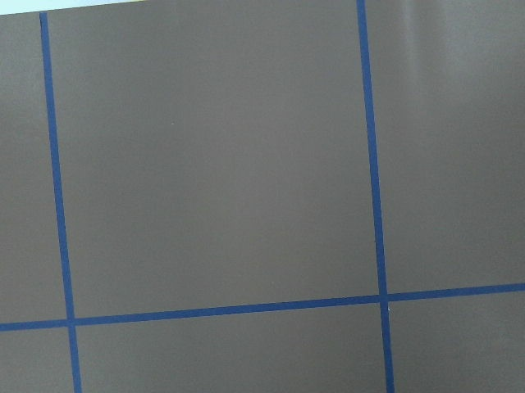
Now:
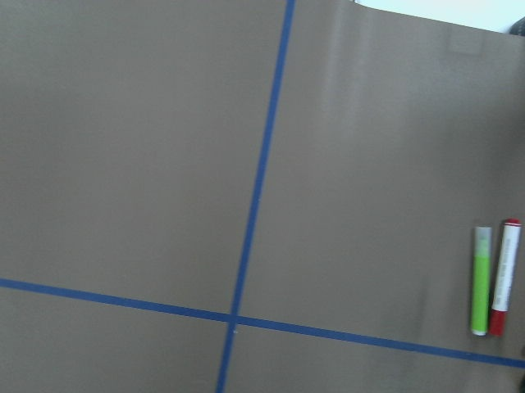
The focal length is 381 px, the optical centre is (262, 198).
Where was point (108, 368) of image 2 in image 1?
[279, 370]
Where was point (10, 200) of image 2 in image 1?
[153, 239]
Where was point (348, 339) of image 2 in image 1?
[499, 291]
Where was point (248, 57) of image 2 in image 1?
[334, 50]
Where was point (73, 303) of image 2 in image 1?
[232, 318]
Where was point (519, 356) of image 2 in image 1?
out of view
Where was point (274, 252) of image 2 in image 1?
[406, 226]
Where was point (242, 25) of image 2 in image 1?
[321, 22]
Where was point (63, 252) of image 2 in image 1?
[212, 274]
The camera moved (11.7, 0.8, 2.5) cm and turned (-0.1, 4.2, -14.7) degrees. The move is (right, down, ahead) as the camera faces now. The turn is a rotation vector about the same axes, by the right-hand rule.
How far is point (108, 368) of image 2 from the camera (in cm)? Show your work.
Same point in image 1: (279, 370)
Lens distortion: small
With the camera's turn undone = (279, 370) rotated by (0.1, -4.2, 14.7) degrees = (207, 365)
Shift in x = 207 - 108 = 99 px
Pixels from centre = 207 - 262 = -55 px
Depth = (focal length * move right - pixels from centre * move ahead) / shift = (381 * 11.7 - (-55) * 2.5) / 99 = (4457.7 - (-137.5)) / 99 = 4595.2 / 99 = 46.4 cm
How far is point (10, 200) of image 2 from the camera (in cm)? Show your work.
Same point in image 1: (153, 239)
Lens distortion: small
With the camera's turn undone = (153, 239) rotated by (0.1, -4.2, 14.7) degrees = (115, 206)
Shift in x = 115 - 10 = 105 px
Pixels from centre = 115 - 262 = -147 px
Depth = (focal length * move right - pixels from centre * move ahead) / shift = (381 * 11.7 - (-147) * 2.5) / 105 = (4457.7 - (-367.5)) / 105 = 4825.2 / 105 = 46.0 cm
